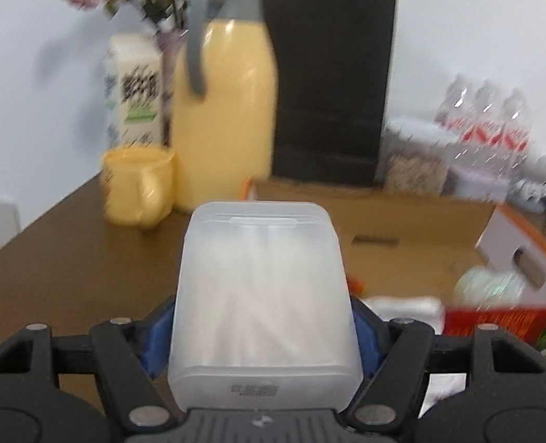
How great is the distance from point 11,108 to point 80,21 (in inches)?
10.80

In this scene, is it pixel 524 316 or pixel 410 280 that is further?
pixel 410 280

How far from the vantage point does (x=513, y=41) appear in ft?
1.921

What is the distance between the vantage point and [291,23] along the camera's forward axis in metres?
0.534

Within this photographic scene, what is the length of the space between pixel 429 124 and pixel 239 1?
38.0 centimetres

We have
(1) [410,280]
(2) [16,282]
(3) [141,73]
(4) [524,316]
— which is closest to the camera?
(4) [524,316]

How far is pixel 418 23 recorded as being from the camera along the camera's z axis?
0.599 meters

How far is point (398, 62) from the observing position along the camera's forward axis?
2.080 feet

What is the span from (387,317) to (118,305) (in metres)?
0.230

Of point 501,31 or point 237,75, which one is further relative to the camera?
point 501,31

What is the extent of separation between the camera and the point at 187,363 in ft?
0.346

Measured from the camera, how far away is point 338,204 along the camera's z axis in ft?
1.478

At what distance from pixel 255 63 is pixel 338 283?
384 millimetres

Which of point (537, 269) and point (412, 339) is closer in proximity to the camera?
point (412, 339)

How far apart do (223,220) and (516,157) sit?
69.4 centimetres

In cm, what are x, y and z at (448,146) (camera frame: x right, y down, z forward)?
(27.6, -11.5, 55.5)

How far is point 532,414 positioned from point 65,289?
1.221 feet

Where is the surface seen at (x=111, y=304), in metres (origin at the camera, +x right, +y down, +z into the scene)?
(-0.144, 0.076, 0.321)

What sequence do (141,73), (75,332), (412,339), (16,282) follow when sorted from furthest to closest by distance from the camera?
(141,73) > (16,282) > (75,332) > (412,339)

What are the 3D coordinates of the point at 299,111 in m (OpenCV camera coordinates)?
(0.042, -0.171, 0.584)

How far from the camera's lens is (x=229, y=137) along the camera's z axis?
465mm

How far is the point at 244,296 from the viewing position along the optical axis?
0.123 meters

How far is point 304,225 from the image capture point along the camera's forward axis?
0.487ft
